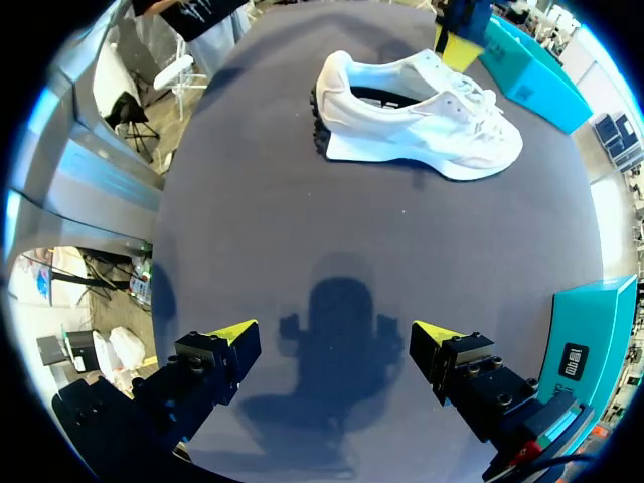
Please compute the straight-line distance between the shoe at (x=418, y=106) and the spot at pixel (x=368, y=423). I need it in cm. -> 34.7
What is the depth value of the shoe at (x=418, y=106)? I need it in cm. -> 14.4
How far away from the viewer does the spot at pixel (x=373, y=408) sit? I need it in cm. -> 19.8
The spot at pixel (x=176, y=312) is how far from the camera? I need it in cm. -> 22.3
